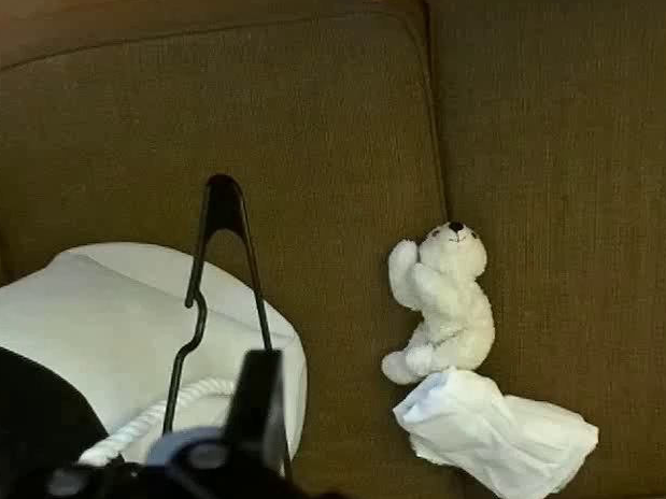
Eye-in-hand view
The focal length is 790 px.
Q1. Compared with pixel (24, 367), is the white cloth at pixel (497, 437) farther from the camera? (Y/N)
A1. Y

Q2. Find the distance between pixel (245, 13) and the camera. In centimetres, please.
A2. 84.8 cm

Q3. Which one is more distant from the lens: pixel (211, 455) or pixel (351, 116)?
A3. Pixel (351, 116)

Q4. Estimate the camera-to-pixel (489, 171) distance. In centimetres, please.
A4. 81.8 cm

